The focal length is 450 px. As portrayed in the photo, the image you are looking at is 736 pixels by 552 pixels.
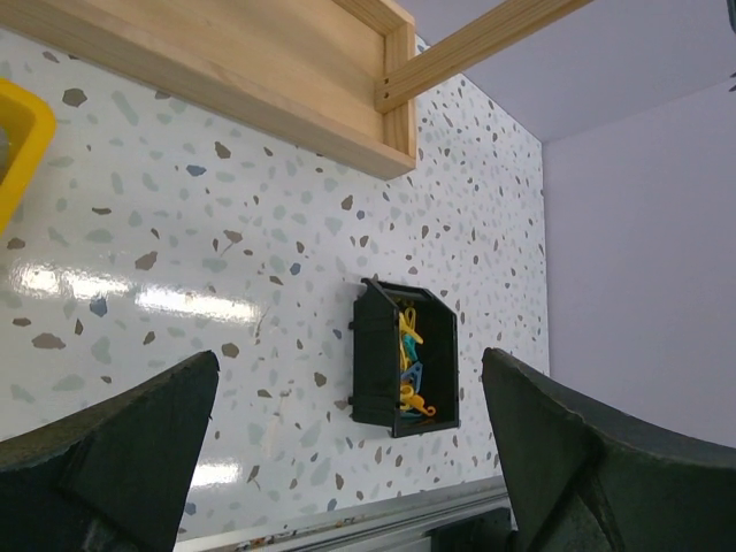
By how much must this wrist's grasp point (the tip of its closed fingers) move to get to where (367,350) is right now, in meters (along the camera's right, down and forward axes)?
(-0.001, 0.058, 0.380)

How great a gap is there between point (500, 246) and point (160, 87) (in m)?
0.624

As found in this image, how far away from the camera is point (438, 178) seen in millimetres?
726

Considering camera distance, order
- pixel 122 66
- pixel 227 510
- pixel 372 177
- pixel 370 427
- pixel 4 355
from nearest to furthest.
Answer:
pixel 4 355
pixel 122 66
pixel 227 510
pixel 370 427
pixel 372 177

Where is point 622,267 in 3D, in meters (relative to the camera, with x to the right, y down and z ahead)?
(0.487, -0.024, 0.876)

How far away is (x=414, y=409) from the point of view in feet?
1.875

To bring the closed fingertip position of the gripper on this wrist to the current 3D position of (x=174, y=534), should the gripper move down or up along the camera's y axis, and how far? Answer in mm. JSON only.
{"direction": "down", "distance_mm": 40}

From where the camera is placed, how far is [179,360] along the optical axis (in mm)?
403

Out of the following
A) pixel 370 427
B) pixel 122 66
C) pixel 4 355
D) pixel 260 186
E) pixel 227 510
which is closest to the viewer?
pixel 4 355

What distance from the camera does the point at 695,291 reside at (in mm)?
784

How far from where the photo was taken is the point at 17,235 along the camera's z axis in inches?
12.99

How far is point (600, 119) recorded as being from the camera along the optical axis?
3.087 ft

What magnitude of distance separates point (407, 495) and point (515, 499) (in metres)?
0.525

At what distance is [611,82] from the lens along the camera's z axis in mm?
827

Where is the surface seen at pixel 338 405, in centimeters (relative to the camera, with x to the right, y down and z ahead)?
(-4.3, 14.7, 52.4)

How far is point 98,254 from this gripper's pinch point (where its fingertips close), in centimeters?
31.3

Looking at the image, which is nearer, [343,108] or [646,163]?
[343,108]

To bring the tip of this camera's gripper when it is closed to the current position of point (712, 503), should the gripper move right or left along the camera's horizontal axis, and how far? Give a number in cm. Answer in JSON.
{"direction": "right", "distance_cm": 4.7}

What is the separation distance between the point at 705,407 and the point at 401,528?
55.5 cm

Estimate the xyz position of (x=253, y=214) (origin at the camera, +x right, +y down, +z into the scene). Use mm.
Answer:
(-129, -69, 476)

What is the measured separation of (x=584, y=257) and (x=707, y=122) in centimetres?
32.2

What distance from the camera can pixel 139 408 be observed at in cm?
9.6

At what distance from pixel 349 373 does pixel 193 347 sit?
194mm

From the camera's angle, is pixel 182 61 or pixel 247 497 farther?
pixel 247 497

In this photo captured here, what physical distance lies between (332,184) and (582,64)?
0.545 meters

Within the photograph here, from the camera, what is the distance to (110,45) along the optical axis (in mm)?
361
